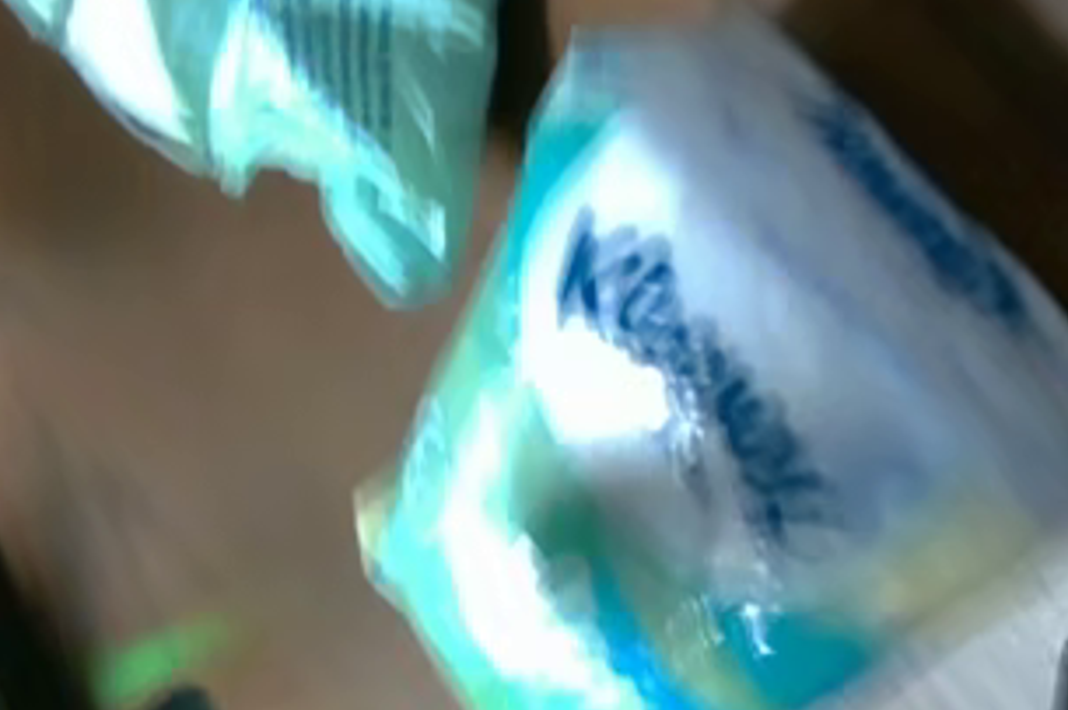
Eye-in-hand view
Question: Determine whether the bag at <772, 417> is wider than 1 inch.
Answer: yes

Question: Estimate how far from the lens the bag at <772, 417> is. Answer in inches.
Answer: around 3.3 inches

